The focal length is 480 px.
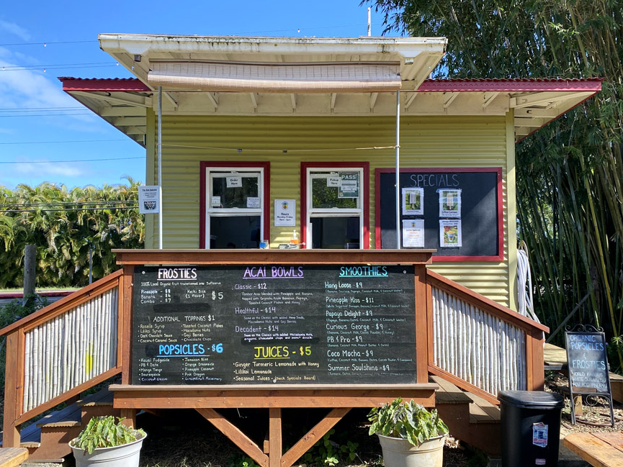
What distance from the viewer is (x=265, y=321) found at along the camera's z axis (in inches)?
171

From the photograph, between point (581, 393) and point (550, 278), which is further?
point (550, 278)

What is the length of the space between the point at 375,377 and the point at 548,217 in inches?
274

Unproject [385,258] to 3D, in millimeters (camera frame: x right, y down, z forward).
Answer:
(674, 228, 4383)

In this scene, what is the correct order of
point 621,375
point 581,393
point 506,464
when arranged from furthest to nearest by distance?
point 621,375, point 581,393, point 506,464

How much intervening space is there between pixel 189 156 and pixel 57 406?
3755 millimetres

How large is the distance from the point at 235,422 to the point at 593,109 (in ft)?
20.1

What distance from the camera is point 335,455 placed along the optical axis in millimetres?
4631

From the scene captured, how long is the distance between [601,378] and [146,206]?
18.5 ft

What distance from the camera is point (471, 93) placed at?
5.90 meters

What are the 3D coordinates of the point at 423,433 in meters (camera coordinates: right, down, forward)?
(0.87, 1.55, 3.73)

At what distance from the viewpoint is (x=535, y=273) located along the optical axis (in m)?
9.12

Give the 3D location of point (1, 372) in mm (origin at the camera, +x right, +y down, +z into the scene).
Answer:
(-5362, 2403, 8517)

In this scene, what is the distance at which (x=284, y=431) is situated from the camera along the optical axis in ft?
17.2

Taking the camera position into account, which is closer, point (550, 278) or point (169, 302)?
point (169, 302)

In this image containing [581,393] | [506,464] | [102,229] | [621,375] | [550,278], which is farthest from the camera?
[102,229]

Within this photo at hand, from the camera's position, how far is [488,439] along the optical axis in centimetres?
439

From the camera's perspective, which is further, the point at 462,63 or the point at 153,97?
the point at 462,63

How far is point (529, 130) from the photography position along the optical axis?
7.28 metres

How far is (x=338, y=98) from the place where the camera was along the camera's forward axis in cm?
597

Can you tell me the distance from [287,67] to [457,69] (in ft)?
17.9

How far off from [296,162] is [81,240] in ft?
72.6

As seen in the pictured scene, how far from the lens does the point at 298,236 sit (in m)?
6.33
